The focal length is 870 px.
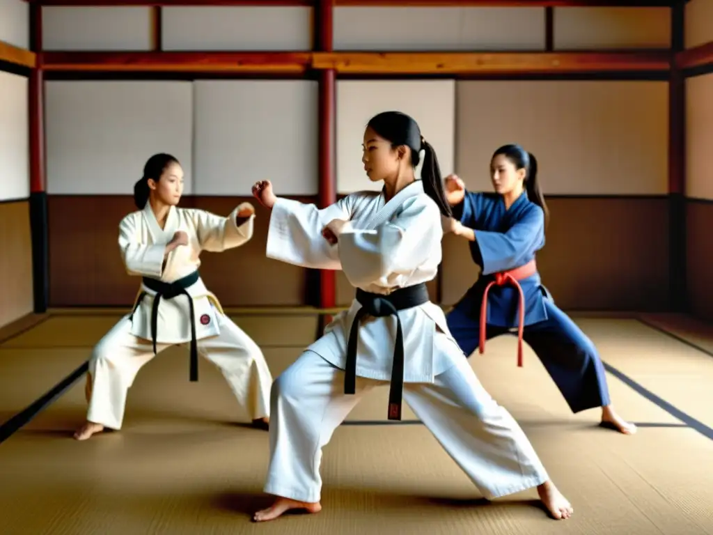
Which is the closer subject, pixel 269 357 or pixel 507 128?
pixel 269 357

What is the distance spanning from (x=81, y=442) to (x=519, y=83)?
4502 mm

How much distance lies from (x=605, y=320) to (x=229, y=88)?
332cm

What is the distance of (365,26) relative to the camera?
6.66m

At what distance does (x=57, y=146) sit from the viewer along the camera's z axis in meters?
6.73

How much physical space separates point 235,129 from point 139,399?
3.17 m

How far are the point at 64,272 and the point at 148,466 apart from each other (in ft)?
13.3

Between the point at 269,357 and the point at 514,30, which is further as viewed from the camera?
the point at 514,30

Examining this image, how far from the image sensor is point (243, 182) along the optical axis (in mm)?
6797

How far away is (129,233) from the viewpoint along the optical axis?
11.8 feet

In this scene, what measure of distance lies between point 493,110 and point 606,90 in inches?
34.5

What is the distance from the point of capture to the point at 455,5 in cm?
662

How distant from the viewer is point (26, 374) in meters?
4.49

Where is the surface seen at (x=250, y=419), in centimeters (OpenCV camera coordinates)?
(-45, 64, 371)

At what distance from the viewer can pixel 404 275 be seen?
8.37ft

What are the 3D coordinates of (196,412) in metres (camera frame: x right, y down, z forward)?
(-0.71, 0.64, 3.85)

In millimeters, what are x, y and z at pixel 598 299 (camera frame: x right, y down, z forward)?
(1892, 248, 6812)

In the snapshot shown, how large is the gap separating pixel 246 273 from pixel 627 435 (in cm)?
401

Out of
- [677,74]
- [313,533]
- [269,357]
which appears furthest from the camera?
[677,74]

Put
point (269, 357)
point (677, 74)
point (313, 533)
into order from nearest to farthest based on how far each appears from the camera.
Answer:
point (313, 533) → point (269, 357) → point (677, 74)

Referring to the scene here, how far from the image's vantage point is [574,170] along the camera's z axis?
6715mm

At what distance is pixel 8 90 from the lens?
6.09m

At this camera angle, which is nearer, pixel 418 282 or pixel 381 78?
pixel 418 282
